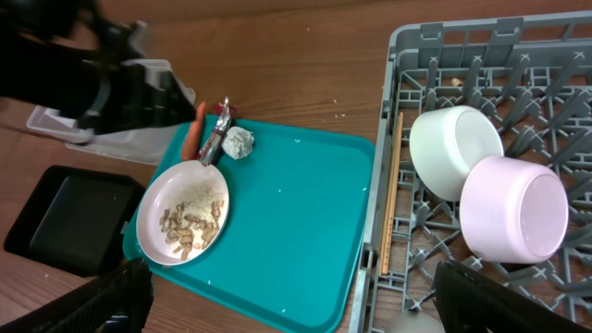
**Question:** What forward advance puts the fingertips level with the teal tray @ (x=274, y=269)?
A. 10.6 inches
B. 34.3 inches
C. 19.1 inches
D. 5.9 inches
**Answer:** A

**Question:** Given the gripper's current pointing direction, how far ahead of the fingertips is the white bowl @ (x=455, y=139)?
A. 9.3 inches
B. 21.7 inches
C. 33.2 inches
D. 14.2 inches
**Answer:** A

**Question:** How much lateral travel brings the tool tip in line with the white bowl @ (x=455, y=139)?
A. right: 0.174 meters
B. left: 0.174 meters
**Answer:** A

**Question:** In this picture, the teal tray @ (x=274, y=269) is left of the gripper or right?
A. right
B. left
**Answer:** B

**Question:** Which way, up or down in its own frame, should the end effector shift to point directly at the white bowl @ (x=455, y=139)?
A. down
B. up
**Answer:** A

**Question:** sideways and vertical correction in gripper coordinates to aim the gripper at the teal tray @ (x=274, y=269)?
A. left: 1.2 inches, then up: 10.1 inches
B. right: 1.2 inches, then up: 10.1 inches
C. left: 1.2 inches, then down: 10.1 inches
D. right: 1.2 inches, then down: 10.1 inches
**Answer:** C

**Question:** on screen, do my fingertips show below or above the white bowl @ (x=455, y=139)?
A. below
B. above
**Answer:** A

